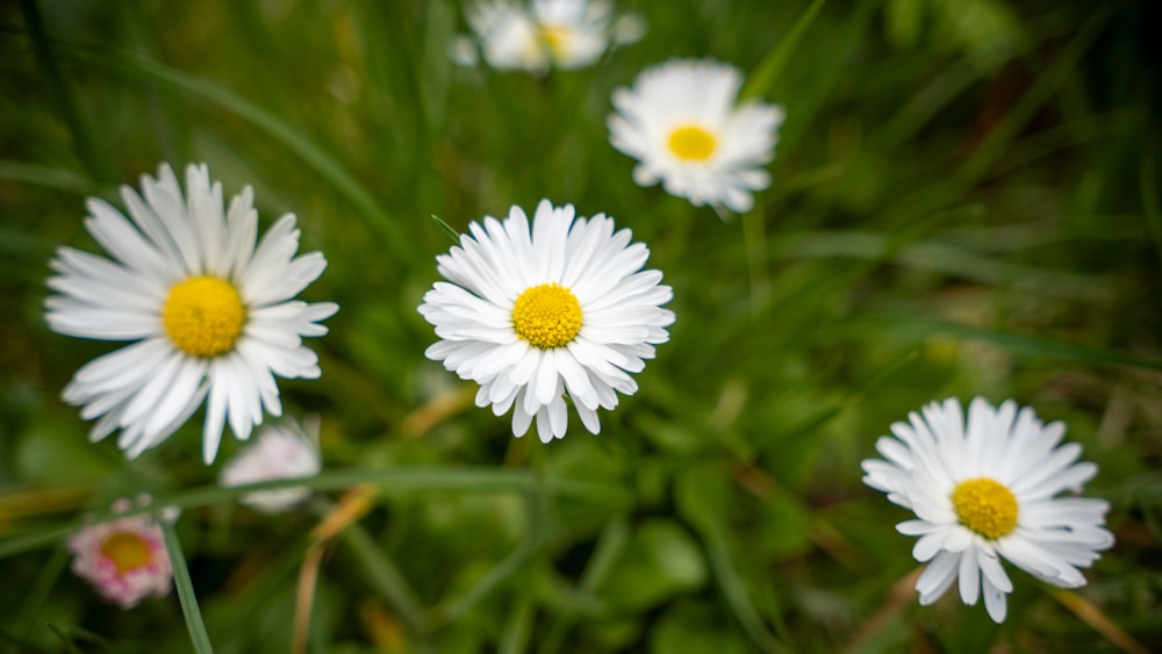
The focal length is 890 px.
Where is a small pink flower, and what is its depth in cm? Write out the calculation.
Pixel: (123, 558)
Endpoints: (76, 534), (171, 583)
Apparent size = √((171 - 76)² + (583 - 534)²) = 107 px
Real size ≈ 1.1 cm
Distance from the camera = focal length × real size / apparent size = 890 × 1.1 / 107 = 9.1 cm
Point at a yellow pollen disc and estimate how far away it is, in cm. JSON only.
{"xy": [203, 316], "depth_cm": 8.4}
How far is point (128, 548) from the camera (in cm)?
9.6
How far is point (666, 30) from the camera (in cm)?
12.6
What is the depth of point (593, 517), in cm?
10.6
